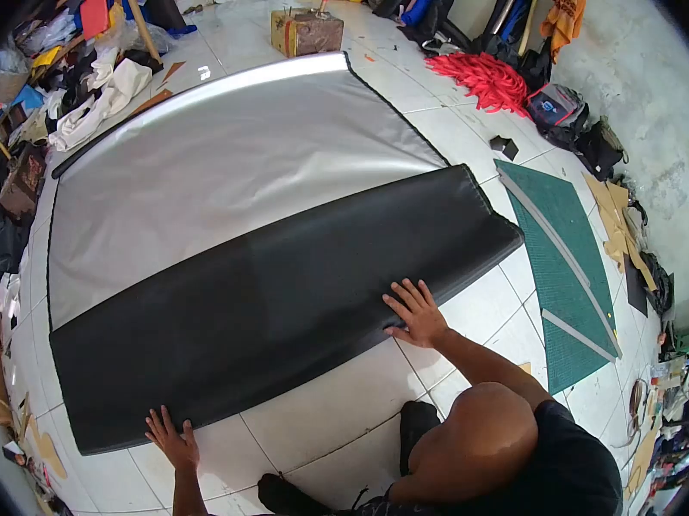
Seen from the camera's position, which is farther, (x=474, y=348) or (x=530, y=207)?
(x=530, y=207)

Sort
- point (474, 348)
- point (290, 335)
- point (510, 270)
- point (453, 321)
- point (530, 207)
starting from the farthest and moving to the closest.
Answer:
point (530, 207)
point (510, 270)
point (453, 321)
point (290, 335)
point (474, 348)

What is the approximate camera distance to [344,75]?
3.176 ft

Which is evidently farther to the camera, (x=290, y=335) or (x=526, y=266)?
(x=526, y=266)

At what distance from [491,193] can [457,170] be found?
14.2 cm

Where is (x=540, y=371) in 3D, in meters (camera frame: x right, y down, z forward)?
(0.596, 0.339, 0.582)

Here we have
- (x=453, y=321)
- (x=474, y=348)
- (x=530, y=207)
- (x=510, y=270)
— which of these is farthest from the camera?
(x=530, y=207)

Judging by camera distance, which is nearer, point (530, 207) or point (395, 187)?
point (395, 187)

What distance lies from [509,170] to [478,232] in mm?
470

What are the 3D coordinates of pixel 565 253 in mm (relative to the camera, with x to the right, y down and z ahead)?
(877, -26, 780)

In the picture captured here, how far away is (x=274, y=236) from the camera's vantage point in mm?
624

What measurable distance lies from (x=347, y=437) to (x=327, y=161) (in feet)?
2.411

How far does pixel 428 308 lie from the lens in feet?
1.796

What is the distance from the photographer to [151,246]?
58.1cm

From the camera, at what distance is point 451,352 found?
47.7 centimetres

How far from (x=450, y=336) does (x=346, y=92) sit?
3.033ft

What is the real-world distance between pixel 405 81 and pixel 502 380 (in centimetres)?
125.4

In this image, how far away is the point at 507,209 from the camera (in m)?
0.777

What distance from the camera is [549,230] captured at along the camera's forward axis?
79.8cm

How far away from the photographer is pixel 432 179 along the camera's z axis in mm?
770

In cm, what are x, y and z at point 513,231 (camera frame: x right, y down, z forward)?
(51.2, -8.4, 68.5)

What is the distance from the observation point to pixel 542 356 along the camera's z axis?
0.606 meters

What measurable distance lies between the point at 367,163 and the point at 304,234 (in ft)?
1.065
